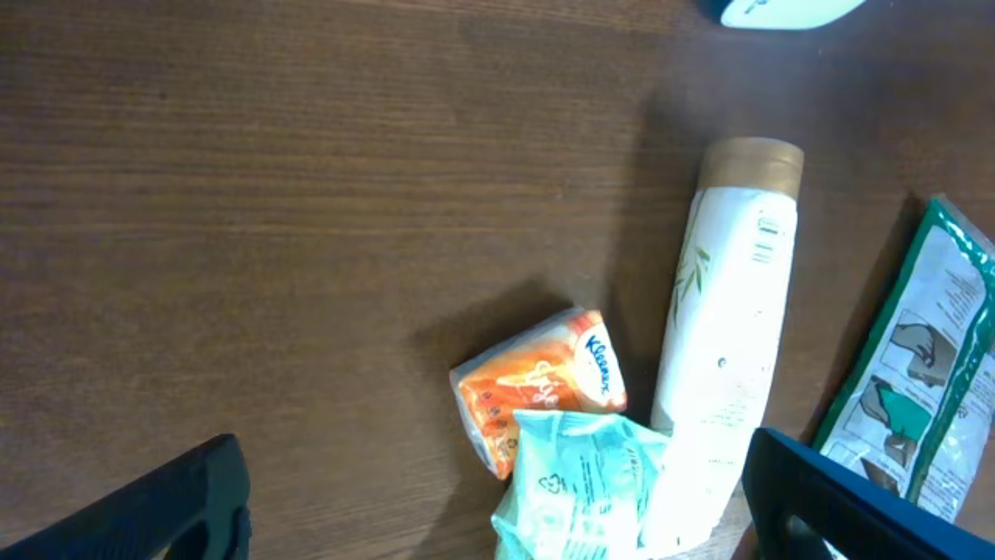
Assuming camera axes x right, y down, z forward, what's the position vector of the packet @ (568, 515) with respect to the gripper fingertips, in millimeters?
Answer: (30, 66, 118)
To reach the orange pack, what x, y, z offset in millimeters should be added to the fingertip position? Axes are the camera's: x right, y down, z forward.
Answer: (24, 5, 131)
